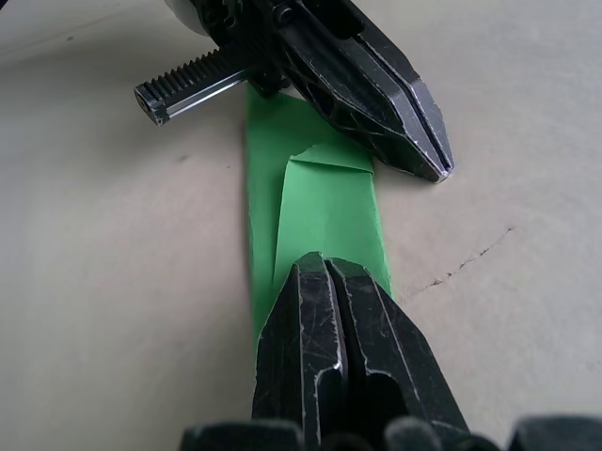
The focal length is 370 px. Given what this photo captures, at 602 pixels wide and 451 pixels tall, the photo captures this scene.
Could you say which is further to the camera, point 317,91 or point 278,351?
point 317,91

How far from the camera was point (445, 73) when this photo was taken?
0.139 meters

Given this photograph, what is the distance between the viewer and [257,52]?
12.8 centimetres

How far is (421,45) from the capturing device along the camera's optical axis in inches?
5.92

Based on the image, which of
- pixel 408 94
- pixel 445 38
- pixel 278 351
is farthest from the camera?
pixel 445 38

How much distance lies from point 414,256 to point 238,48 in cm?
9.3

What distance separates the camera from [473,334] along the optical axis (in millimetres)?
92

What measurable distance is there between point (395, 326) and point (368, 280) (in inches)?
0.50

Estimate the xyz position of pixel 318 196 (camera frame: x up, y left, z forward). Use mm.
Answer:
(8, -6, 119)

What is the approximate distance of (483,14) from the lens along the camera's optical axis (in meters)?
0.153

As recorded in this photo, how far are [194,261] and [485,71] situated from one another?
0.415 feet

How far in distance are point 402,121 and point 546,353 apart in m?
0.070

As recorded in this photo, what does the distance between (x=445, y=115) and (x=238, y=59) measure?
7.5 cm

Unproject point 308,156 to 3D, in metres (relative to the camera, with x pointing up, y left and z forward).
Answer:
(0.023, -0.002, 0.126)

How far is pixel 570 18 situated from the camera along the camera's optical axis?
0.465ft

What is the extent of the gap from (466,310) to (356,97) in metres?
0.068

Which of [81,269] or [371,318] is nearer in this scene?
[371,318]

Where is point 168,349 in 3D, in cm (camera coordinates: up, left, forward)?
(-3.6, 3.8, 10.5)

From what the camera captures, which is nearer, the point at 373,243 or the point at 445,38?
the point at 373,243

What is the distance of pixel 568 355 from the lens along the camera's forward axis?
0.281 ft

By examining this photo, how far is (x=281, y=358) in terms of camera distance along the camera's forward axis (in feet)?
0.203

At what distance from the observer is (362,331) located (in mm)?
65

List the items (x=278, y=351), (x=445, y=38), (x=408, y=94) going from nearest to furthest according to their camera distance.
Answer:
(x=278, y=351) < (x=408, y=94) < (x=445, y=38)
